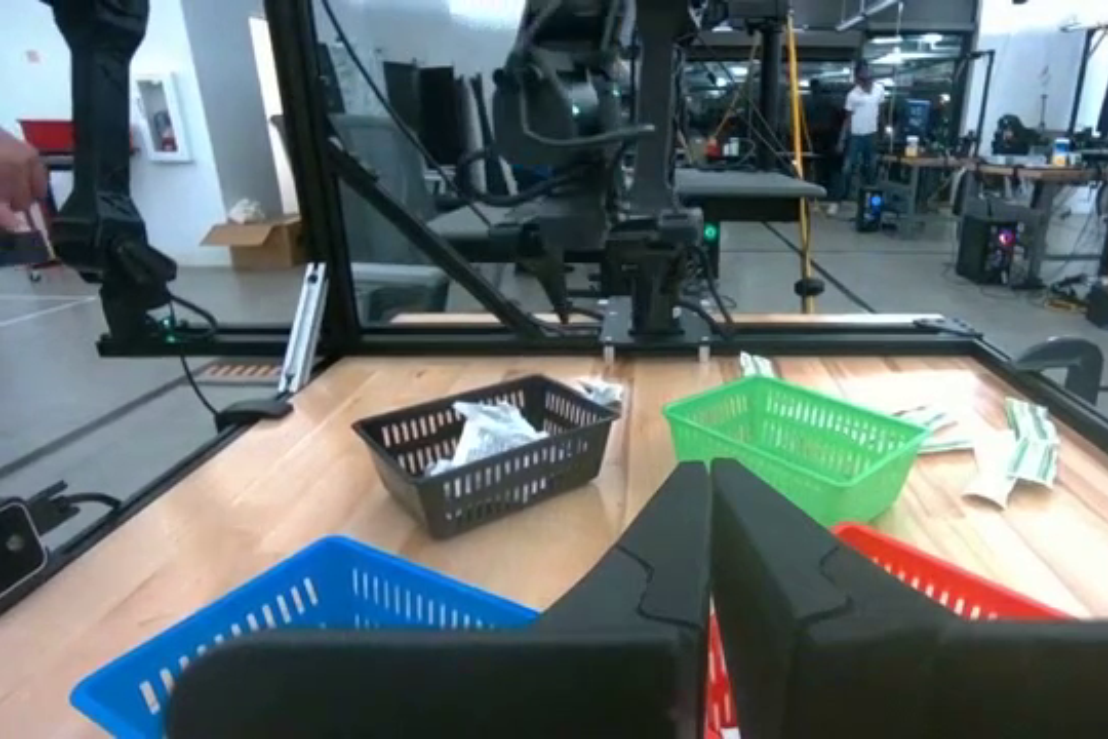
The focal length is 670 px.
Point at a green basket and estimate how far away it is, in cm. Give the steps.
Location: (829, 450)
Edges: (666, 408), (902, 486)
Apparent size = sqrt((902 - 666)^2 + (486 - 408)^2) = 249 px
True size ≈ 17.1 cm
Distance = focal length * true size / apparent size = 670 * 17.1 / 249 = 46.0 cm
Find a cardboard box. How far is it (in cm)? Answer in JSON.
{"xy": [265, 243], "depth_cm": 399.7}
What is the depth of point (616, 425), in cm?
58.7
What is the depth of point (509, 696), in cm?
3.5
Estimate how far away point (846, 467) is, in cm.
49.3
